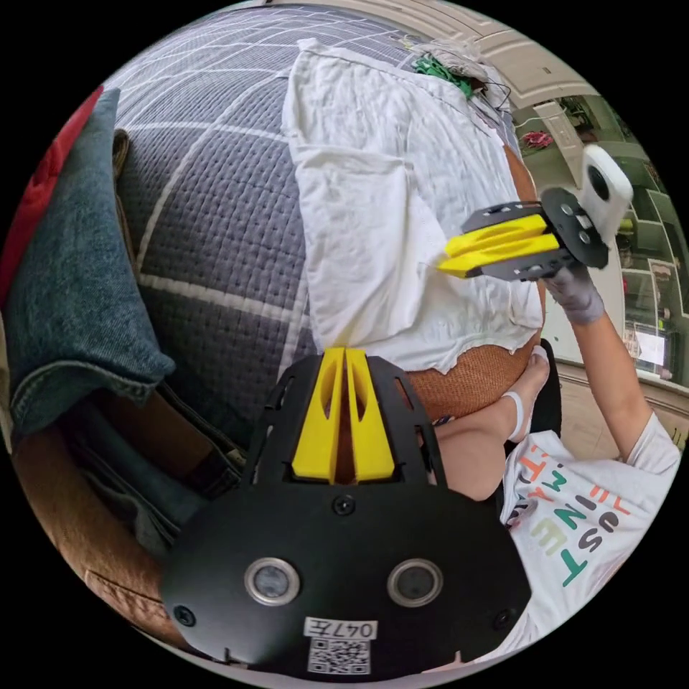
Q: What distance is pixel (x=303, y=195) from the camera at?
A: About 21.4 cm
Q: I need to know which of pixel (x=413, y=186) and pixel (x=495, y=402) is farther from the camera.
A: Pixel (x=495, y=402)
Q: Is pixel (x=222, y=387) nearer to the camera than pixel (x=475, y=455), or the other way round?
A: Pixel (x=222, y=387)
Q: Pixel (x=478, y=329): more than 90 cm from the lens or not?
A: Nope
Q: Determine whether pixel (x=215, y=255) is positioned at a distance of less than 8.1 cm from the camera.
A: Nope
